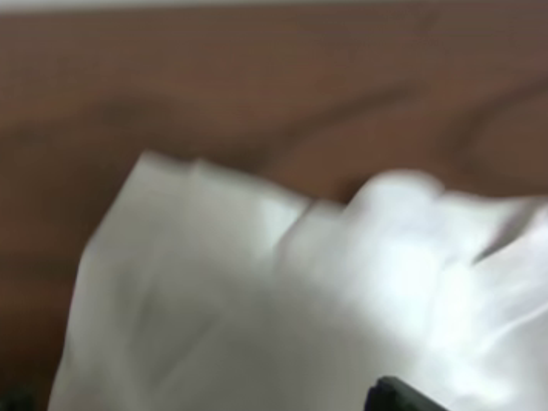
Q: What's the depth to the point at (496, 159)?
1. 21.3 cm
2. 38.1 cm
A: 1. 21.3 cm
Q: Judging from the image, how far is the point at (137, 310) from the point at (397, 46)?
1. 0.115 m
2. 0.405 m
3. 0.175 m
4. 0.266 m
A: 3. 0.175 m
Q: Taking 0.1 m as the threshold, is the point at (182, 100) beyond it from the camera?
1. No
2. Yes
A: 2. Yes
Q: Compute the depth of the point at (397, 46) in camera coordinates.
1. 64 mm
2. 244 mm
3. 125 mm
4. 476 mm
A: 2. 244 mm
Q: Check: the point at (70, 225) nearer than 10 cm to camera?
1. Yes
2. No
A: 2. No
